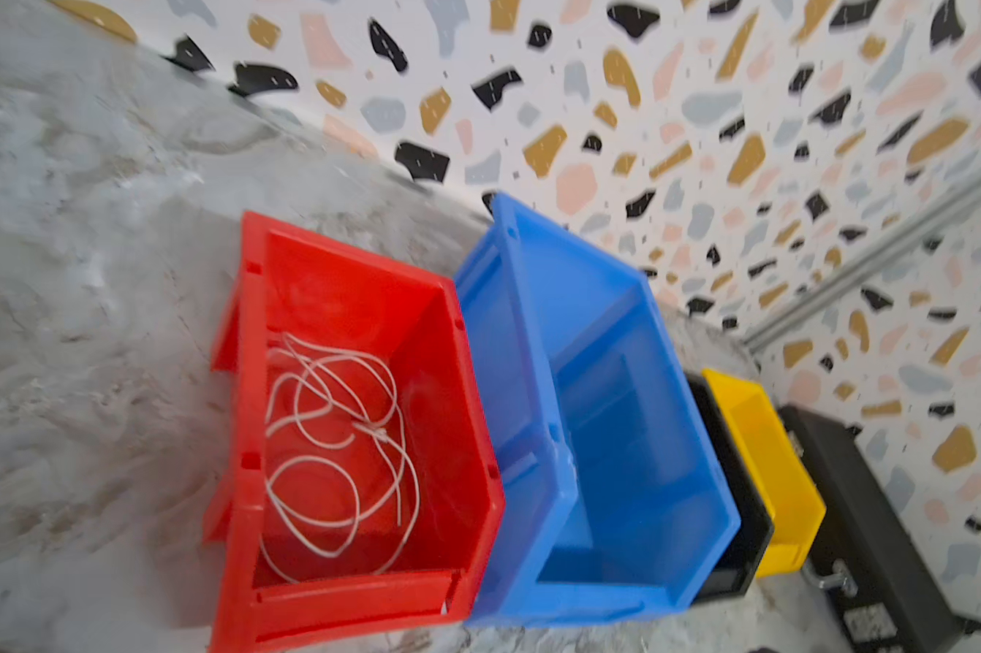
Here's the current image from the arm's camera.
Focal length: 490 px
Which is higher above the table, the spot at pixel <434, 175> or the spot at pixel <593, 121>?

spot at pixel <593, 121>

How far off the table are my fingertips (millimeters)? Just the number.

172

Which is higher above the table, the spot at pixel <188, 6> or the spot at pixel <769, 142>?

spot at pixel <769, 142>

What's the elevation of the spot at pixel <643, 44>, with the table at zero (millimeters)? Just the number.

197

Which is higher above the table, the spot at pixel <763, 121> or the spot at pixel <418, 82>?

spot at pixel <763, 121>

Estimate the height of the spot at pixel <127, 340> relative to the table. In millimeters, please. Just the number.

0

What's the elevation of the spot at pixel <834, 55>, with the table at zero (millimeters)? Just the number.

296

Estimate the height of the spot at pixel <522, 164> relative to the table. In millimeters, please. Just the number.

54

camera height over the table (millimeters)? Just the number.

259

